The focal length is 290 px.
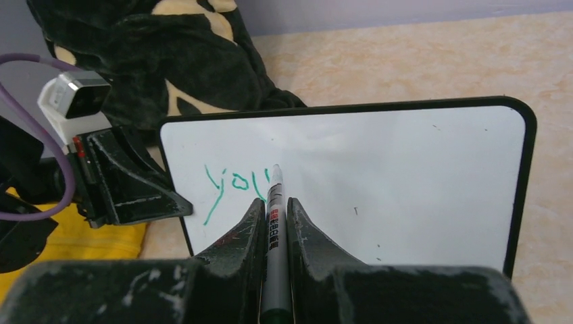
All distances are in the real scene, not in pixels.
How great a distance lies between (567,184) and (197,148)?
394 mm

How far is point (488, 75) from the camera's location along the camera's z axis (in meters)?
0.424

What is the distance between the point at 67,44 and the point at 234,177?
0.331 m

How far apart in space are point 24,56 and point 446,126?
0.356 meters

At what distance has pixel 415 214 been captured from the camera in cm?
22.5

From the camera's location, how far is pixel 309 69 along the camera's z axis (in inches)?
21.61

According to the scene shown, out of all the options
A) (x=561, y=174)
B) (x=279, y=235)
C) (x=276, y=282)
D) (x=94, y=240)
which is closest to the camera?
(x=276, y=282)

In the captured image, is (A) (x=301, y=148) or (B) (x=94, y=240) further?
(B) (x=94, y=240)

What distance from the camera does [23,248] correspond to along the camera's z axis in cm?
30.8

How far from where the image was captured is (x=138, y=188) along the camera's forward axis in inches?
11.87

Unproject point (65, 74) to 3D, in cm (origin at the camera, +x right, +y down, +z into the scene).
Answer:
(-20.9, -8.5, 27.4)

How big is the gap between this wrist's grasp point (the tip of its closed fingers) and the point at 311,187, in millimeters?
102

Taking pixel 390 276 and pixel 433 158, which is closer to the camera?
pixel 390 276

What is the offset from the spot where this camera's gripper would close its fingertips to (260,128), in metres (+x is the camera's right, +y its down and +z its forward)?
(-0.018, -0.050, 0.095)

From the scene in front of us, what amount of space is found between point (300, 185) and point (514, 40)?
446 millimetres

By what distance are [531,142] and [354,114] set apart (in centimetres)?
11.3

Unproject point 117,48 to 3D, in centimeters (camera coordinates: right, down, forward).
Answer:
(-23.1, -15.8, 39.4)

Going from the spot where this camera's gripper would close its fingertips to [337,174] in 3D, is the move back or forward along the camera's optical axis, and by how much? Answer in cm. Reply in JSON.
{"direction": "forward", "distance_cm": 8.7}

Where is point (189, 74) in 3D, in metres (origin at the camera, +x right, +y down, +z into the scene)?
(-0.144, -0.133, 0.431)

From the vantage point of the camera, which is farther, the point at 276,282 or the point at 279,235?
the point at 279,235

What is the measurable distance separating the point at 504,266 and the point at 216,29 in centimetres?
45.7

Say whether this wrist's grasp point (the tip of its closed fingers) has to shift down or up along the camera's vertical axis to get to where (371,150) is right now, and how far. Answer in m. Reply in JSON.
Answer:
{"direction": "up", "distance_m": 0.031}

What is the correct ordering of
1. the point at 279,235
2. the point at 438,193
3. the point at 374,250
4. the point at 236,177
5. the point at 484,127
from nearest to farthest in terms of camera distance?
1. the point at 279,235
2. the point at 484,127
3. the point at 438,193
4. the point at 374,250
5. the point at 236,177

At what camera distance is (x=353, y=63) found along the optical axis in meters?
0.523

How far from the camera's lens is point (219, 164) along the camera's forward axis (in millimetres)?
273

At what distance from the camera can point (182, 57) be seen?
1.387 feet

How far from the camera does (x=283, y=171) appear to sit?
252 millimetres
